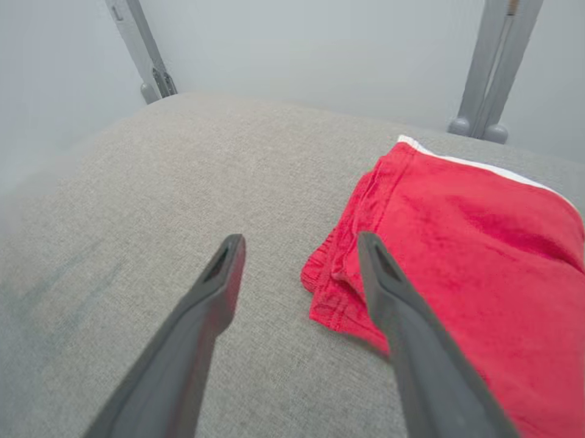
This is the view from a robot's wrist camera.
Operator: Tell me the distance from the viewpoint to the garment at column 478, row 256.
A) 13.3 in B) 25.3 in C) 7.0 in
Robot: C)
Operator: How far apart are the point at column 551, row 277 and the garment at column 478, row 256 in real space, point to point?
A) 5.7 in B) 1.7 in C) 0.9 in D) 3.1 in
Robot: B)
Operator: How far from the camera would you say the point at column 336, row 210 is?
A) 5.9 in B) 10.9 in
Robot: B)
Operator: For this image, determine the depth of the point at column 538, row 25.
A) 11.2 in B) 17.6 in
Robot: B)
